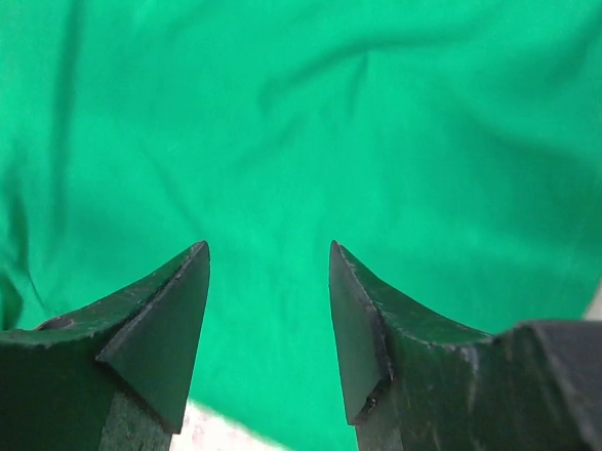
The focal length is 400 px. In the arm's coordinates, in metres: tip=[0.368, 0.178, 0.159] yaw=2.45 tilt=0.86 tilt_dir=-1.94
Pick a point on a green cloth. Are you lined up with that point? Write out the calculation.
Green cloth: at (400, 110)
Spot straight below the gripper: (346, 214)
Offset right in the image ≈ 0.036 m
Offset up in the image ≈ 0.071 m
Image right, in the arm's axes = (cos(yaw), sin(yaw)) = (cos(2.45), sin(2.45)) = (-0.770, 0.638)
Image up, in the arm's axes = (-sin(yaw), cos(yaw)) = (-0.638, -0.770)
Move = offset right · image right + offset up · image up = 0.036 · (-0.770, 0.638) + 0.071 · (-0.638, -0.770) = (-0.073, -0.032) m
Goal = tip + move = (0.368, 0.178) + (-0.073, -0.032) = (0.295, 0.146) m
Length of the move = √((-0.073)² + (-0.032)²) = 0.080 m
Lined up (within 0.02 m)? 0.080 ≥ 0.02, so no
